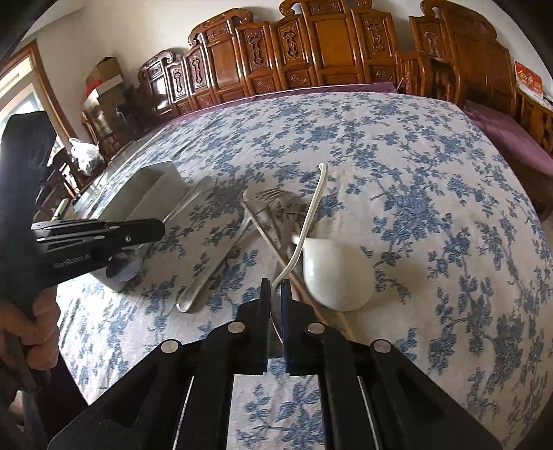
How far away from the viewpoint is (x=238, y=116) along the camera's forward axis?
0.513m

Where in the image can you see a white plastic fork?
(311, 215)

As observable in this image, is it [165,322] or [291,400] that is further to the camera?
[165,322]

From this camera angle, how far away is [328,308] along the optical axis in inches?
5.97

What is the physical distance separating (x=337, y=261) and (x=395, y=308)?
0.060 meters

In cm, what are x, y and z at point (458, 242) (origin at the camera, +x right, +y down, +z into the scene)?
(17.4, 0.8, 14.7)

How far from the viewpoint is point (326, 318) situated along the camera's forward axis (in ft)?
0.482

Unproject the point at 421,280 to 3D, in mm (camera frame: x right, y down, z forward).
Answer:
(119, 38, 141)

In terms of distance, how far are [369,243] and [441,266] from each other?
0.071 meters

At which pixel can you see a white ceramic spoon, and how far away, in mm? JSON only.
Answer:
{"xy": [335, 277], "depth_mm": 143}

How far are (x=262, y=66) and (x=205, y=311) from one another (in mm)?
1342

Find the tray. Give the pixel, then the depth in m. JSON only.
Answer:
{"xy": [152, 197], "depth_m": 0.251}

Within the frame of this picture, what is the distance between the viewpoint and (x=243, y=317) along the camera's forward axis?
0.088 meters

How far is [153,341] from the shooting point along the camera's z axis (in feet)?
0.545

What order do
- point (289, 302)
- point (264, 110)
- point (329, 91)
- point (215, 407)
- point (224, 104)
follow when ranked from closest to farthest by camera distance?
point (215, 407), point (289, 302), point (264, 110), point (329, 91), point (224, 104)

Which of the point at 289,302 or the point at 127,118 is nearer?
the point at 289,302

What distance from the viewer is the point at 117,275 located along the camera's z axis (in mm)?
158

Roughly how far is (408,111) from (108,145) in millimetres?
2021

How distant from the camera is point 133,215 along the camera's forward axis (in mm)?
225

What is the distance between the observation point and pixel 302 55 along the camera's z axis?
0.869m
